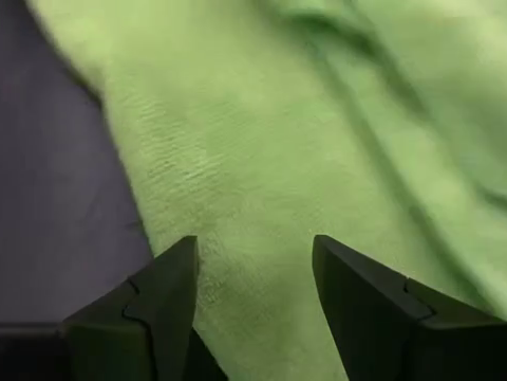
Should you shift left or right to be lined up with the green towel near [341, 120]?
right
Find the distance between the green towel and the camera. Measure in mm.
142 mm
